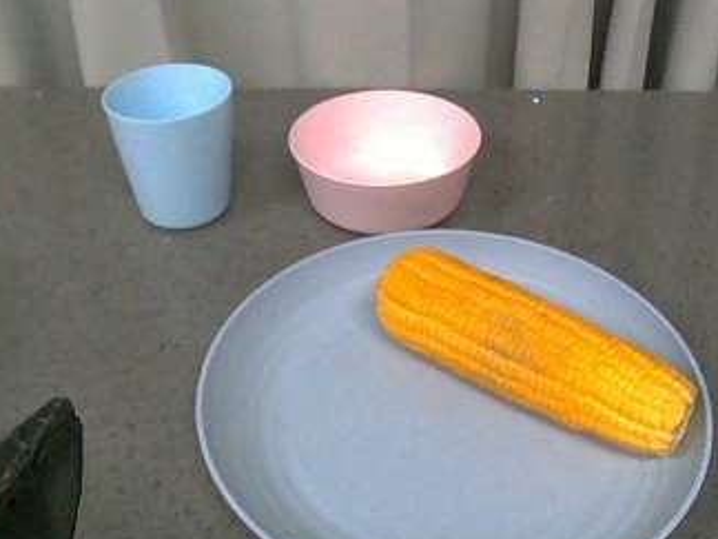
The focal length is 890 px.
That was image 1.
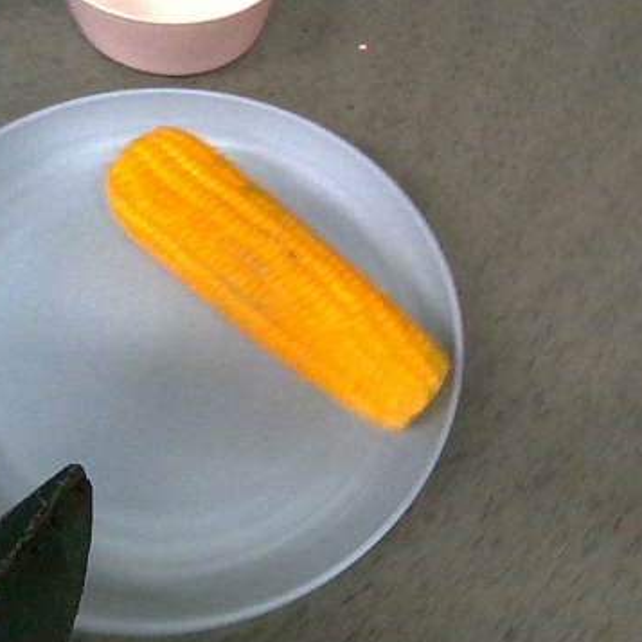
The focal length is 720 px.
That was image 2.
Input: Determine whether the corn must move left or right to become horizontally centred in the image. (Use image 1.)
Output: left
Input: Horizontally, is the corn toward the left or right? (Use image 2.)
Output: left
